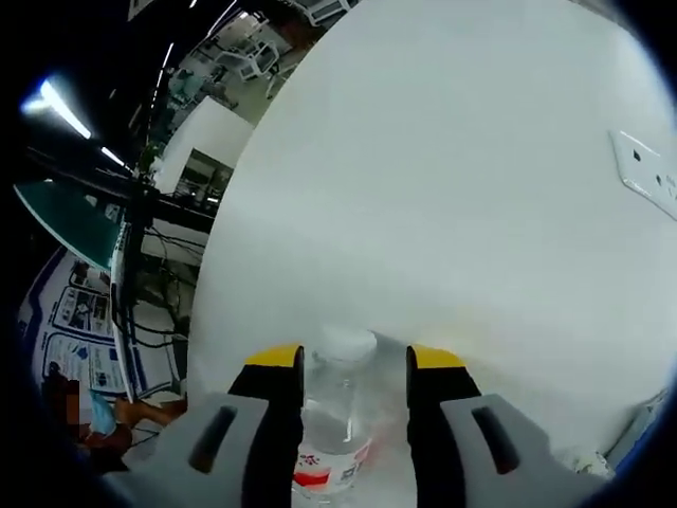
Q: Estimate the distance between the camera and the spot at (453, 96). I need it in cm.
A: 14.3 centimetres
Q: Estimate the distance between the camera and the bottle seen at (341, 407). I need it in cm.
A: 13.4 centimetres
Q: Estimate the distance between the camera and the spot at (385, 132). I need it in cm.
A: 17.0 centimetres
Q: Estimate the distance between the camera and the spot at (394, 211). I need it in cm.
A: 15.0 centimetres
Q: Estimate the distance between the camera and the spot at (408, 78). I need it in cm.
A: 17.1 centimetres
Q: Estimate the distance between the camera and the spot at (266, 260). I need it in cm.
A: 20.9 centimetres
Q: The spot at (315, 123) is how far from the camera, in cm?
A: 22.3 centimetres
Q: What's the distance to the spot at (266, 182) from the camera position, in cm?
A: 24.3 centimetres
